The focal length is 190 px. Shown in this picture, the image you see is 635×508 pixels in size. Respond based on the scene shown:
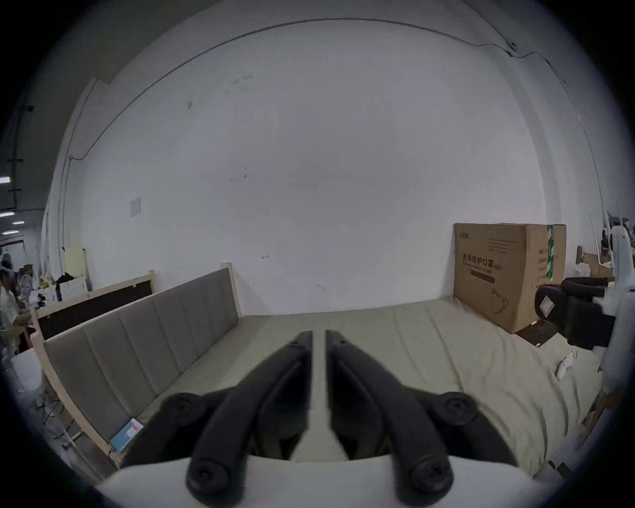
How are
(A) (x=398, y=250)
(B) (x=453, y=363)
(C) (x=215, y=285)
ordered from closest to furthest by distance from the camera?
(B) (x=453, y=363)
(C) (x=215, y=285)
(A) (x=398, y=250)

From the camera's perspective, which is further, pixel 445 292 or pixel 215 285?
pixel 445 292

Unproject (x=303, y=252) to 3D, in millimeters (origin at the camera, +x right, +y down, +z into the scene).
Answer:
(-88, -17, 1145)

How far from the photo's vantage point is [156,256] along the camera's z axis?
48.35 inches

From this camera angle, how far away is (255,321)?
3.679 feet

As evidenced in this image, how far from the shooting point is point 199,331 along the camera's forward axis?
75.4 centimetres

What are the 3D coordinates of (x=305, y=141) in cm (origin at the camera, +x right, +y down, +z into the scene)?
(-7.8, -71.3, 104.3)

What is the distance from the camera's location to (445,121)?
90.5 cm

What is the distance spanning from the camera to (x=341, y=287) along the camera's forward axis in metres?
1.15

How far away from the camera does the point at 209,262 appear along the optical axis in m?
1.20

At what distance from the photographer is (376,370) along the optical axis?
0.06 metres

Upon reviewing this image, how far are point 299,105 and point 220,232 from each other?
102.9cm

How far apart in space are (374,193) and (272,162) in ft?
2.18

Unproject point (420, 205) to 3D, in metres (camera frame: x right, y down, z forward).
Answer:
(0.641, -0.309, 1.040)

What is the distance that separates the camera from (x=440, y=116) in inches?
35.48

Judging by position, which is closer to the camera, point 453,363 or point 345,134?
point 453,363

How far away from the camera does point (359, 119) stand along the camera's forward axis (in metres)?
0.99

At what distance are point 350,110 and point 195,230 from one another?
4.415 feet

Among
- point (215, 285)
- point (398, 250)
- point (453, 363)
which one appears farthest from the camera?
point (398, 250)

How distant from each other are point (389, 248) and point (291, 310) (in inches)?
29.10

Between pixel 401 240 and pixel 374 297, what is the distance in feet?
1.29

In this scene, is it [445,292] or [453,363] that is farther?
[445,292]

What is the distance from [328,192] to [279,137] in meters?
0.50
